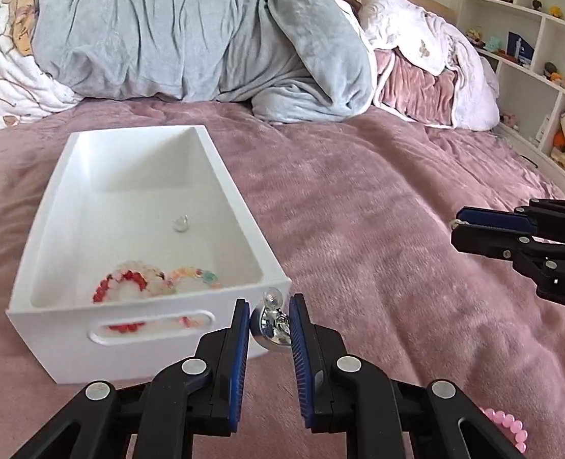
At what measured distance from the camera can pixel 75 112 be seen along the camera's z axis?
0.586 m

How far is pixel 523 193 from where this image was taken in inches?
27.29

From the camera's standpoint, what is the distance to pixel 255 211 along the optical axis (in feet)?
1.334

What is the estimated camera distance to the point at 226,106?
0.713 metres

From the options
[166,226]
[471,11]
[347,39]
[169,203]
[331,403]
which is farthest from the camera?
[471,11]

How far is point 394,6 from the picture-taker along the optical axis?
27.99 inches

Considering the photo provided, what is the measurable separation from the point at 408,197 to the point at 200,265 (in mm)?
319

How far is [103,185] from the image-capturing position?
38.4 cm

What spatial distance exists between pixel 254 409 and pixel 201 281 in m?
0.144

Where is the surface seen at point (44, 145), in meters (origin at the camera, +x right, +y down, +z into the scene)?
(-0.439, -0.157, 0.440)

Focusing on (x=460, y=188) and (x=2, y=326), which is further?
(x=460, y=188)

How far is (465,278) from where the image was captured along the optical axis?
333 mm

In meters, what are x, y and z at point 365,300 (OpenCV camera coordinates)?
(0.085, 0.072, 0.304)

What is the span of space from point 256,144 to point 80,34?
1.550 ft

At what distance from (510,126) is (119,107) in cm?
158.2

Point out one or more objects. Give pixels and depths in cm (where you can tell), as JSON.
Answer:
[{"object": "silver earring", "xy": [274, 327], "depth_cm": 12.0}, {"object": "white box", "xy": [57, 192], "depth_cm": 22.5}, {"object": "pastel bracelet", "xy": [195, 276]}]

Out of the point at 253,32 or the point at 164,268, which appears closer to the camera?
the point at 164,268

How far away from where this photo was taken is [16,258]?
0.823ft
